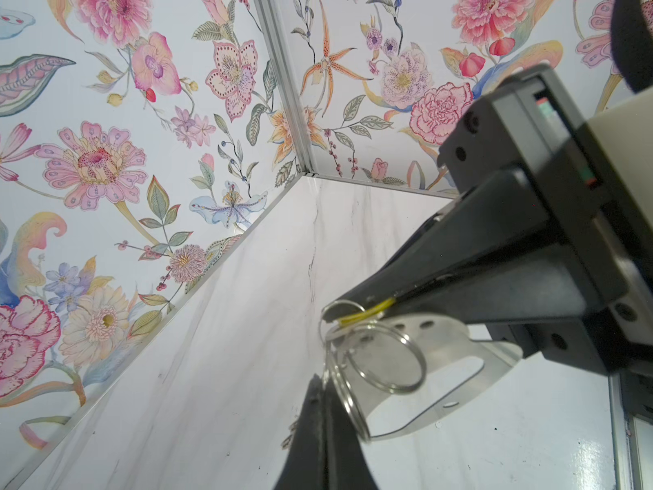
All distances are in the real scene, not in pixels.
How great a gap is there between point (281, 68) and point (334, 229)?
435mm

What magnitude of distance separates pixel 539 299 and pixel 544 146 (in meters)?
0.044

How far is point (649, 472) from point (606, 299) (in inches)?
16.36

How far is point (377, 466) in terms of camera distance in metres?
0.358

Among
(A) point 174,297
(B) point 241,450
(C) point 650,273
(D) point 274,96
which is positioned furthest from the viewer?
(D) point 274,96

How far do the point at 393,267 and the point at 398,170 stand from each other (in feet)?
2.393

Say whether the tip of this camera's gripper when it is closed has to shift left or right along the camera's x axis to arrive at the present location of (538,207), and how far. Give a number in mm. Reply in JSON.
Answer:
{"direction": "right", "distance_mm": 65}

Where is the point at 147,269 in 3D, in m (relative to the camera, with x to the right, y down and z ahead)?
(-0.381, 0.047, 0.582)

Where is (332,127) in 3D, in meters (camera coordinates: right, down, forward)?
(0.017, -0.321, 0.791)

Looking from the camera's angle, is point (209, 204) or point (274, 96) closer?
point (209, 204)

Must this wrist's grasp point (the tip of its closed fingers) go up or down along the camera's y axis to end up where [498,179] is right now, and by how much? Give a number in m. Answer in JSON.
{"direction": "up", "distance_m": 0.068}

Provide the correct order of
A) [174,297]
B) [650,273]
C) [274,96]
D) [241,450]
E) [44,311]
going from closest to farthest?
1. [650,273]
2. [241,450]
3. [44,311]
4. [174,297]
5. [274,96]

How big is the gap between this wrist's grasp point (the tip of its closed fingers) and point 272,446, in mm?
379

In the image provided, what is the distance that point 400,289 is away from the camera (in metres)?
0.095

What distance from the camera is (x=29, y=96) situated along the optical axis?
0.386 metres

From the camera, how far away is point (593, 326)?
0.098m

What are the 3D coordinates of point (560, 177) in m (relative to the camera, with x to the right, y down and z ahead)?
(0.071, -0.019, 0.084)

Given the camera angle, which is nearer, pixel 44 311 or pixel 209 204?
pixel 44 311

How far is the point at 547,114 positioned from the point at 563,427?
42.0 cm

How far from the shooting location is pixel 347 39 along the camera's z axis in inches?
24.31

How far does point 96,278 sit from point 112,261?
0.124ft

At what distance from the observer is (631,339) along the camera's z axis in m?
0.092

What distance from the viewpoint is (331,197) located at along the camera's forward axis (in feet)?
2.494

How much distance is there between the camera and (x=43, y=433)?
19.07 inches

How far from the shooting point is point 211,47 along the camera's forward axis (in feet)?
1.918

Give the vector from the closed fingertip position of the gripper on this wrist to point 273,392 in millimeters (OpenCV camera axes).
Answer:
(-85, 171, 351)

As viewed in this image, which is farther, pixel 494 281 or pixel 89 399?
pixel 89 399
